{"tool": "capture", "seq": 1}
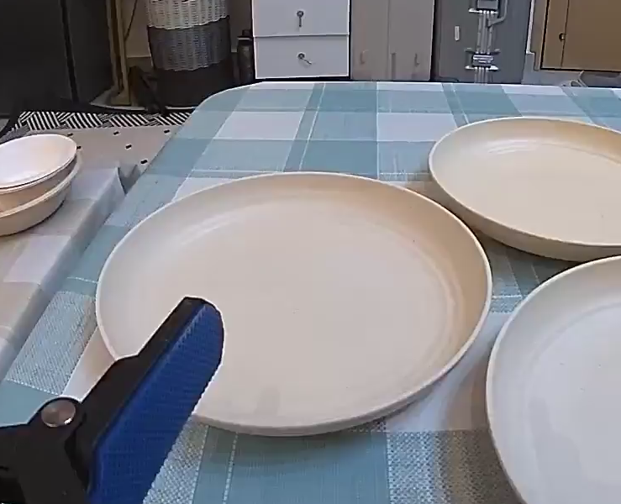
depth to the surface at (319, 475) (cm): 18.6
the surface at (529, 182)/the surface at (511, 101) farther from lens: surface at (511, 101)
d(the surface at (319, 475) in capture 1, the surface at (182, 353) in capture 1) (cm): 11.1
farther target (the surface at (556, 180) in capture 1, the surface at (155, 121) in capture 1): surface at (155, 121) in capture 1
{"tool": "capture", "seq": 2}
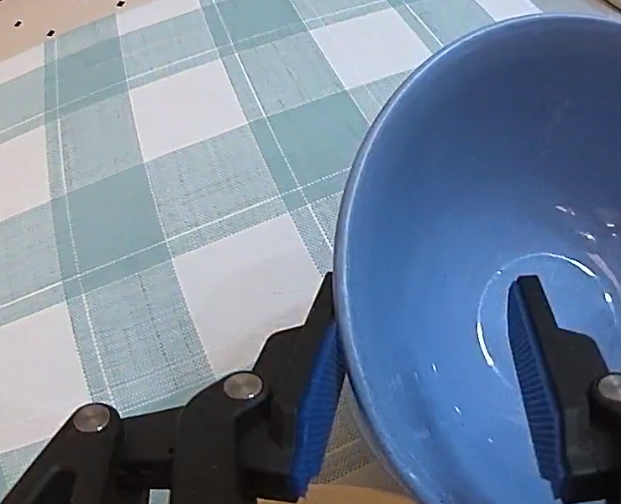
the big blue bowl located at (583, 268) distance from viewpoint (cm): 16.8
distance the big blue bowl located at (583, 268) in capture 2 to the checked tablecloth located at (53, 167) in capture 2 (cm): 33.6
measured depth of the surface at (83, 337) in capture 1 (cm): 25.3
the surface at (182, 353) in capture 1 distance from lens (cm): 10.0
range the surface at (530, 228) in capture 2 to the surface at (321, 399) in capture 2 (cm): 11.4
